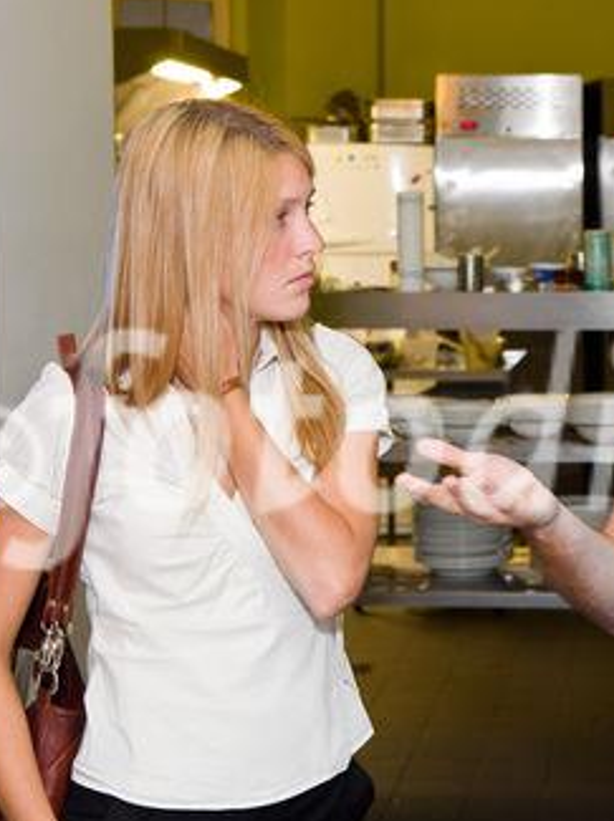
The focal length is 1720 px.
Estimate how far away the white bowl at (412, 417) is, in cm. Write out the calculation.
Opposite edges: (390, 416), (442, 416)
Real span ≈ 11.5 cm
Apparent span = 442 - 390 = 52 px
Depth = focal length · real span / apparent span = 1720 · 11.5 / 52 = 380.4 cm
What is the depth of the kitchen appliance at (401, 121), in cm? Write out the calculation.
Opposite edges: (369, 121), (426, 121)
Real span ≈ 29.4 cm
Apparent span = 426 - 369 = 57 px
Depth = focal length · real span / apparent span = 1720 · 29.4 / 57 = 887.2 cm
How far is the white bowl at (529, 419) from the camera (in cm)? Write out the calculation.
Opposite edges: (499, 402), (568, 402)
Real span ≈ 15.2 cm
Apparent span = 568 - 499 = 69 px
Depth = focal length · real span / apparent span = 1720 · 15.2 / 69 = 378.9 cm
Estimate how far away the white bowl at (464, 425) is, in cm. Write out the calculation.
Opposite edges: (438, 405), (492, 405)
Real span ≈ 11.9 cm
Apparent span = 492 - 438 = 54 px
Depth = focal length · real span / apparent span = 1720 · 11.9 / 54 = 379.0 cm
